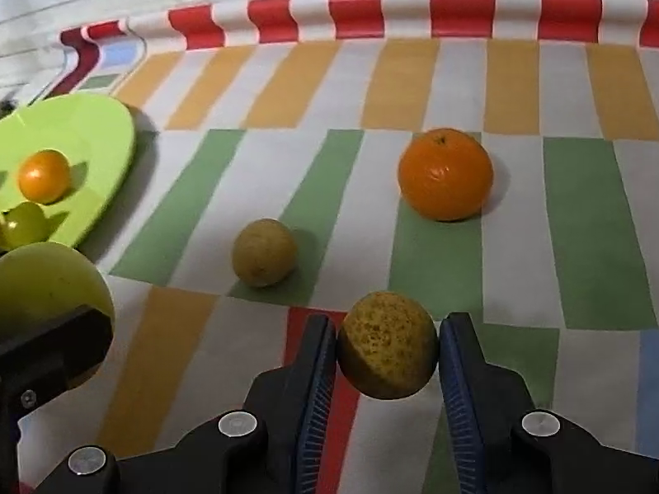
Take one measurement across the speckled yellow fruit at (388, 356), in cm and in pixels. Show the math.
Physical size ≈ 2.5 cm
Edges: (388, 291), (388, 400)
Size in the image = 400 - 291 = 109 px
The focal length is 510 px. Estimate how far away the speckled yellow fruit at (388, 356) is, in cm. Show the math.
Distance = focal length × physical size / size in the image = 510 × 2.5 / 109 = 11.7 cm
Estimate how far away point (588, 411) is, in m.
0.15
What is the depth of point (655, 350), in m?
0.16
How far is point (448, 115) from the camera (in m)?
0.28
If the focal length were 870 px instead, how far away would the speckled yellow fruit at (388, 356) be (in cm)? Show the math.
Distance = focal length × physical size / size in the image = 870 × 2.5 / 109 = 20.0 cm
